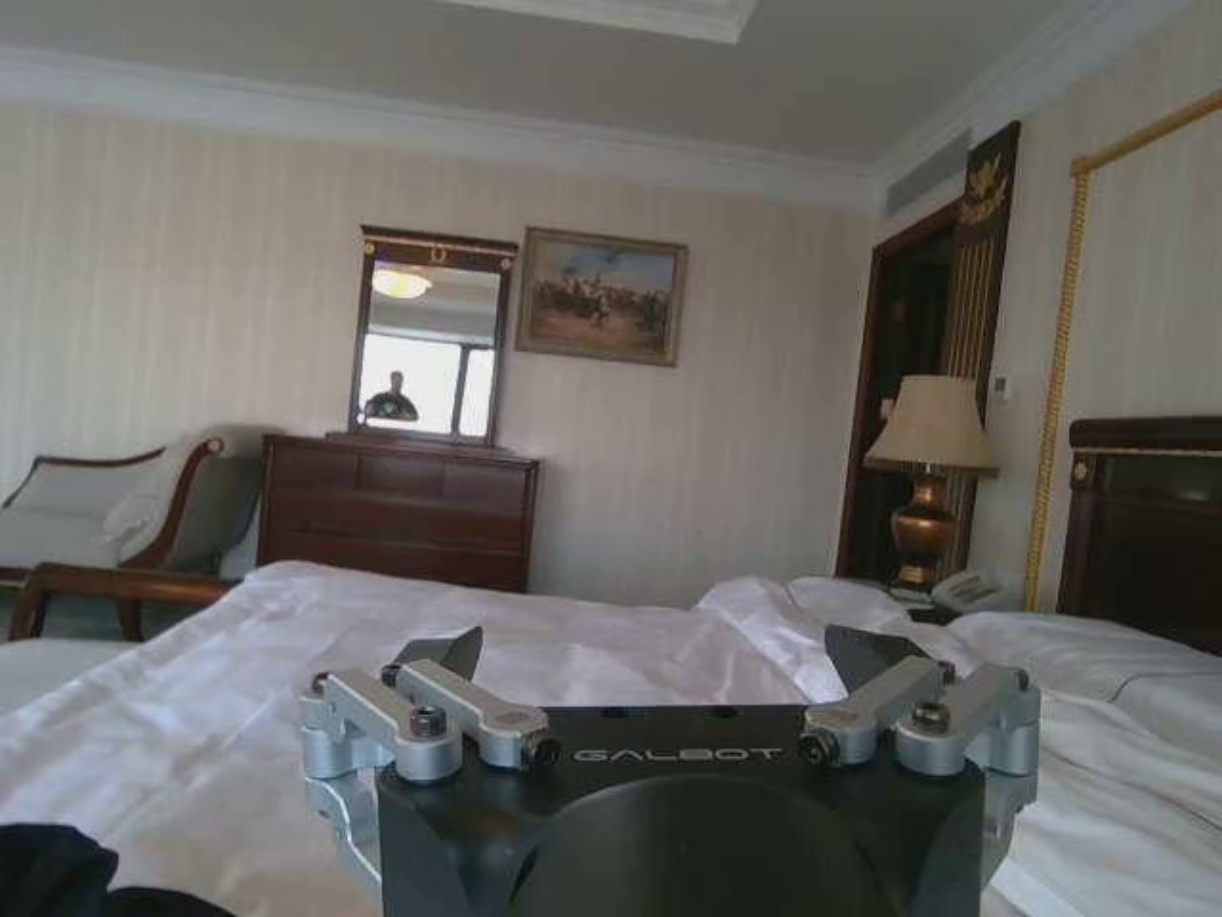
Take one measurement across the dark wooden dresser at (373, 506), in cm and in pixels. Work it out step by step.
True size: about 112.2 cm
Opposite edges: (264, 496), (532, 522)
Size in pixels = sqrt((532 - 264)^2 + (522 - 496)^2) = 269 px
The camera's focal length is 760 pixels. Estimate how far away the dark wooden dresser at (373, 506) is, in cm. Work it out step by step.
Depth = focal length * true size / size in pixels = 760 * 112.2 / 269 = 317.0 cm
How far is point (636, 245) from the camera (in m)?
3.680
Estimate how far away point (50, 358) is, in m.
3.461
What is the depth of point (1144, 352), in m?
1.939
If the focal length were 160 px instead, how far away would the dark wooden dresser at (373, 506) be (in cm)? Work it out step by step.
Depth = focal length * true size / size in pixels = 160 * 112.2 / 269 = 66.7 cm
